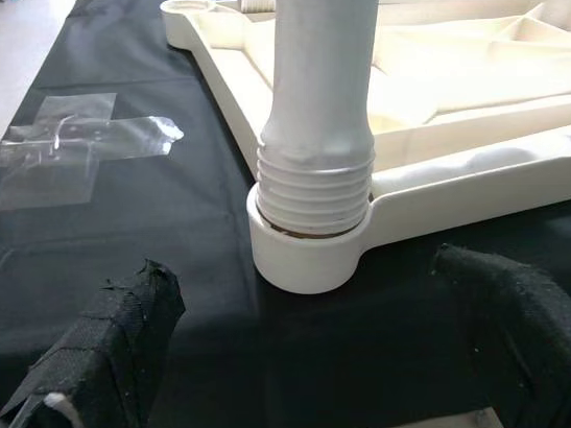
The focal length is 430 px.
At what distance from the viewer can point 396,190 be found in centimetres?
18.5

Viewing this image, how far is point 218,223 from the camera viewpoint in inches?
9.15

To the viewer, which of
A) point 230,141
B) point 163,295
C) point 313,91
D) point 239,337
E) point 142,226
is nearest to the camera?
point 163,295

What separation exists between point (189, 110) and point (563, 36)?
1.126 feet

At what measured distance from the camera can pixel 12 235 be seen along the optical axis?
22.5 cm

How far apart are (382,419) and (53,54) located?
441 mm

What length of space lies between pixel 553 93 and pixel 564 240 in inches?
7.29

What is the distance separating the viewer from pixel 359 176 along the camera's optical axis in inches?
6.38

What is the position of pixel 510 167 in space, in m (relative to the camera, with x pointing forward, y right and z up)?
(0.193, 0.103, 0.021)

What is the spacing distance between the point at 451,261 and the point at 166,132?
25.3 cm

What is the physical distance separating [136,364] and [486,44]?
1.248 ft

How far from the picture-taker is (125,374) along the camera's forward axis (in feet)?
0.234

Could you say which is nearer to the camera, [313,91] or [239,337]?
[313,91]

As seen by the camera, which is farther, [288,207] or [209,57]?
[209,57]

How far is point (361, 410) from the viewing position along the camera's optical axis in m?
0.209

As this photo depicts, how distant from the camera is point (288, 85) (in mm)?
148

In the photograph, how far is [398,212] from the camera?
18.8 cm

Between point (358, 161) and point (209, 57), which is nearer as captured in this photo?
point (358, 161)

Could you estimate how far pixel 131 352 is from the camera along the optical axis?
74mm

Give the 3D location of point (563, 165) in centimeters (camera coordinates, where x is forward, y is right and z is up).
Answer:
(20.4, 13.4, 2.3)

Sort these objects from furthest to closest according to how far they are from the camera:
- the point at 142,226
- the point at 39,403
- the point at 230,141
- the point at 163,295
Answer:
the point at 230,141 → the point at 142,226 → the point at 163,295 → the point at 39,403

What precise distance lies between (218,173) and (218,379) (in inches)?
5.08

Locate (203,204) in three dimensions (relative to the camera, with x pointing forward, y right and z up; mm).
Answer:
(246, -48, 6)
